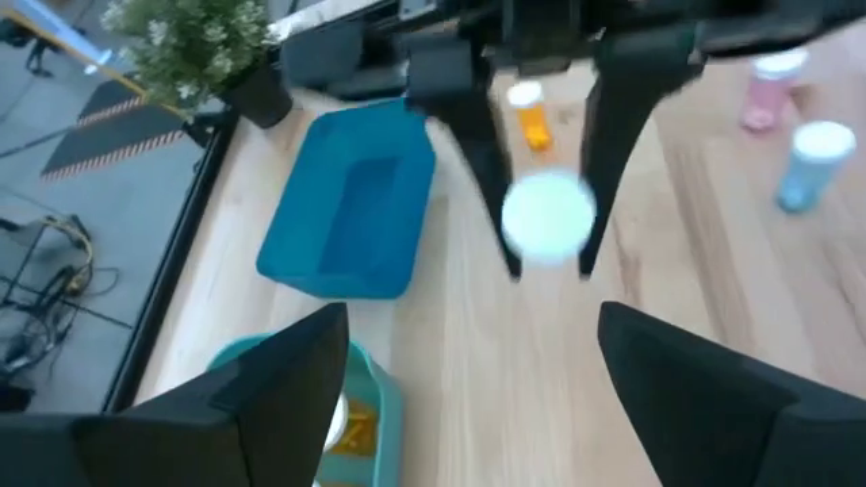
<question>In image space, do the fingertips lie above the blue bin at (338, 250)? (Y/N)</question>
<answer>N</answer>
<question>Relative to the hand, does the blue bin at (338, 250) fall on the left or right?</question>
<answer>left</answer>
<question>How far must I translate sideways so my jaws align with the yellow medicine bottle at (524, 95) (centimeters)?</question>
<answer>right: 6.1 centimeters</answer>
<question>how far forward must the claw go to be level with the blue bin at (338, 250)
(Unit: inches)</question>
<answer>12.4 inches</answer>
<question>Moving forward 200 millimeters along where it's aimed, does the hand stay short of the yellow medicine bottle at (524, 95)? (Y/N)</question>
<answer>Y</answer>
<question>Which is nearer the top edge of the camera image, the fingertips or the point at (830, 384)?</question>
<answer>the fingertips</answer>
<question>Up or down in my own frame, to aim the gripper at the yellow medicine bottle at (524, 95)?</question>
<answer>up</answer>
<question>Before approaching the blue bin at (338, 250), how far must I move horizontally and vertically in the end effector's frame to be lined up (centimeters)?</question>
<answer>left: 10.9 centimeters and down: 9.8 centimeters</answer>
